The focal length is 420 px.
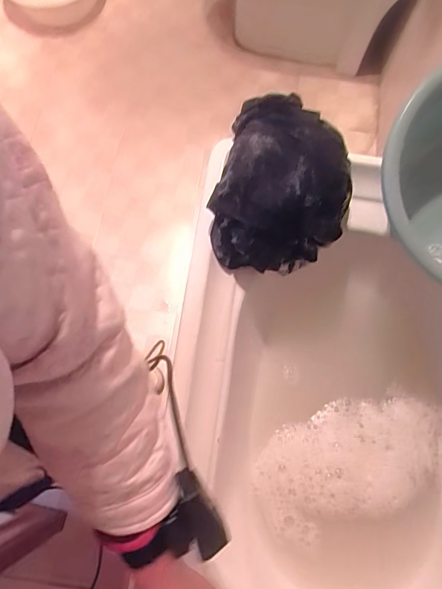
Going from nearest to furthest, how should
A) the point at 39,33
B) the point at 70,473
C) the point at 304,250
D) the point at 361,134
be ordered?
the point at 70,473
the point at 304,250
the point at 361,134
the point at 39,33

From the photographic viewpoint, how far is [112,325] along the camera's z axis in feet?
0.881

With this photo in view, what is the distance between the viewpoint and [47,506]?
3.696ft

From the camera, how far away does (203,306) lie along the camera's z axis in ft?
1.787

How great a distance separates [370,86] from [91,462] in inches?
61.49

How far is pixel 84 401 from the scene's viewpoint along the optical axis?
10.49 inches

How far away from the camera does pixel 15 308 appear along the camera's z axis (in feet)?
0.661

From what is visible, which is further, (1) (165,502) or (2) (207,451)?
(2) (207,451)

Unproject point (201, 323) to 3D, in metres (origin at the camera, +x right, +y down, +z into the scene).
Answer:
(-0.026, 0.039, 0.552)

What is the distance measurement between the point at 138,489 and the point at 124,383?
0.087 m

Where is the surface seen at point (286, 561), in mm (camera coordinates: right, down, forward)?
(78, 314, 493)

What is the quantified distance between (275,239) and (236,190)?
0.068 metres

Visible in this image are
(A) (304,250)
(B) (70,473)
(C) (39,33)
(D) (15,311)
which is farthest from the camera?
(C) (39,33)

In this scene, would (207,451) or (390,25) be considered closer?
(207,451)

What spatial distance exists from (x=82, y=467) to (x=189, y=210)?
1.277 metres

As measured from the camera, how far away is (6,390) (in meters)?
0.212

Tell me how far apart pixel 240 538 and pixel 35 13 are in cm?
202.1

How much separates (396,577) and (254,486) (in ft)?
0.597

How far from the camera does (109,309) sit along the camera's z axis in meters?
0.271

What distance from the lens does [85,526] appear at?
120.6 centimetres

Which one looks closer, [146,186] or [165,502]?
[165,502]

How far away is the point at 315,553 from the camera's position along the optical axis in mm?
497

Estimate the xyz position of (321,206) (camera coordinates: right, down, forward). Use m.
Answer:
(0.106, -0.093, 0.441)
